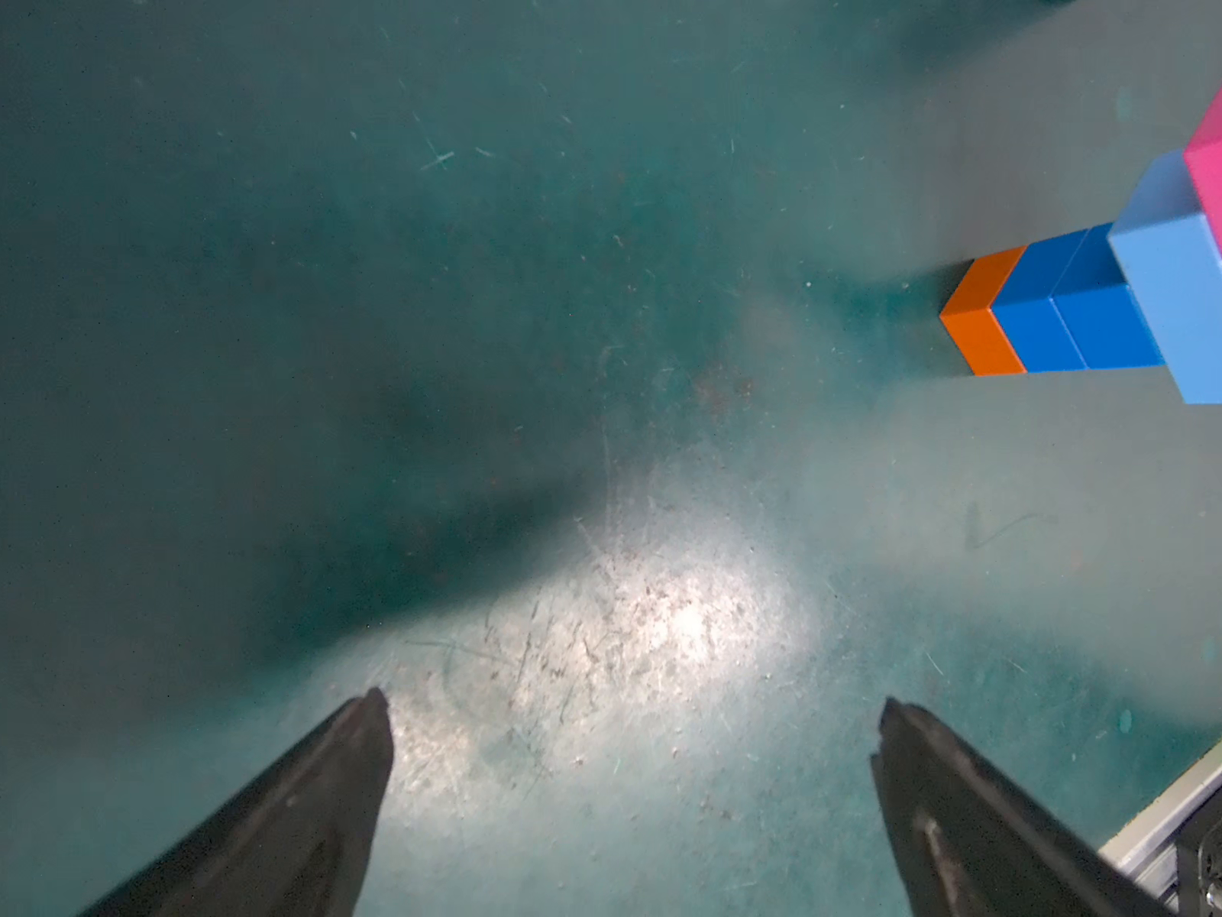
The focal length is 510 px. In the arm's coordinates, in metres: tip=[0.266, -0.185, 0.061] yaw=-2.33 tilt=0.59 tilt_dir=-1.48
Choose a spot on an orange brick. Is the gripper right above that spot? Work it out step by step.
Orange brick: at (966, 316)
Spot straight below the gripper: (563, 635)
Offset right in the picture ≈ 0.143 m
Offset up in the picture ≈ 0.090 m
Picture right, in the arm's axes = (cos(yaw), sin(yaw)) = (cos(-2.33), sin(-2.33)) = (-0.688, -0.725)
Picture up, in the arm's axes = (-sin(yaw), cos(yaw)) = (0.725, -0.688)
Move = offset right × picture right + offset up × picture up = 0.143 × (-0.688, -0.725) + 0.090 × (0.725, -0.688) = (-0.033, -0.166) m
New position = tip + move = (0.266, -0.185) + (-0.033, -0.166) = (0.233, -0.351) m
Distance to move = √((-0.033)² + (-0.166)²) = 0.169 m
Lined up (within 0.02 m)? 0.169 ≥ 0.02, so no
